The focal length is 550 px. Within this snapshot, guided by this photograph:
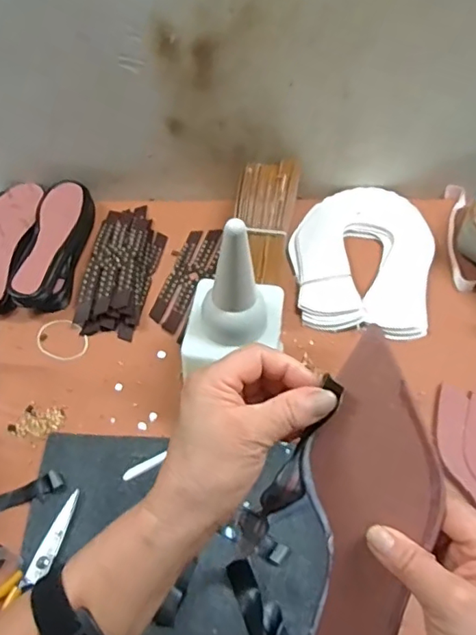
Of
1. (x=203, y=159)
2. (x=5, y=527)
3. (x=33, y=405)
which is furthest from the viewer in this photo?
(x=203, y=159)

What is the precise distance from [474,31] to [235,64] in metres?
0.273

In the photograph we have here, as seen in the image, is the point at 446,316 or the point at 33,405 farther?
the point at 446,316

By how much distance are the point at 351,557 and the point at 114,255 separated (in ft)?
1.739

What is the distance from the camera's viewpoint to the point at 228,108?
0.750 m

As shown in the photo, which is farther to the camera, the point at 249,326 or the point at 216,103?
the point at 216,103

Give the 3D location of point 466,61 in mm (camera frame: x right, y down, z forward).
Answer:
(268, -304, 686)

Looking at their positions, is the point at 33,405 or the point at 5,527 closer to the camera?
the point at 5,527

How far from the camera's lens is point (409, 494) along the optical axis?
320mm

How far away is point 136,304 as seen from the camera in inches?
28.38

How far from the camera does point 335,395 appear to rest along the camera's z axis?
0.317 metres

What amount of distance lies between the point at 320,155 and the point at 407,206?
5.76 inches

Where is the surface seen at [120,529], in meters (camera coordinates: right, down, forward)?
(-0.064, 0.116, 0.295)

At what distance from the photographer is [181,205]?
860 mm

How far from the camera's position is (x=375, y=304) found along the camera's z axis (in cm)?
72.3

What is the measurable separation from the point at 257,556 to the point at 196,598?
0.232ft

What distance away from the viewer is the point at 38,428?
624 mm

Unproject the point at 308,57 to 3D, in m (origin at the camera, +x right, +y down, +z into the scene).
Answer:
(0.085, -0.322, 0.691)

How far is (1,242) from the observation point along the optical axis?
771mm

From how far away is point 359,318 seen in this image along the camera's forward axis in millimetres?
713

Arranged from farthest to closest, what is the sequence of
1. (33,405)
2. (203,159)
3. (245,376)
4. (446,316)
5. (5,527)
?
(203,159) > (446,316) > (33,405) > (5,527) > (245,376)

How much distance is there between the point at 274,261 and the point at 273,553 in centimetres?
34.9

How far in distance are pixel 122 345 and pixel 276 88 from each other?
393mm
